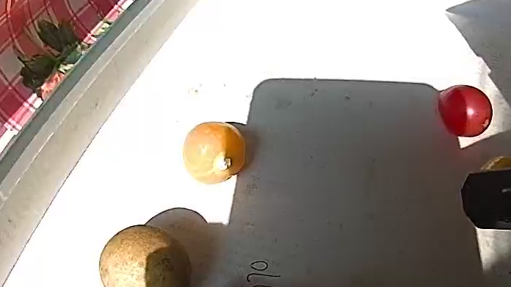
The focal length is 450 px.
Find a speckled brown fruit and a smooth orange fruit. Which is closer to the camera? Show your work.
Speckled brown fruit: at (145, 269), depth ≈ 11.5 cm
Smooth orange fruit: at (216, 152), depth ≈ 15.0 cm
Comparison: 11.5 < 15.0
Closer to the camera: speckled brown fruit
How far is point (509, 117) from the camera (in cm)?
19.0
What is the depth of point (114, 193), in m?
0.16
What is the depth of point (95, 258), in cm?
14.1
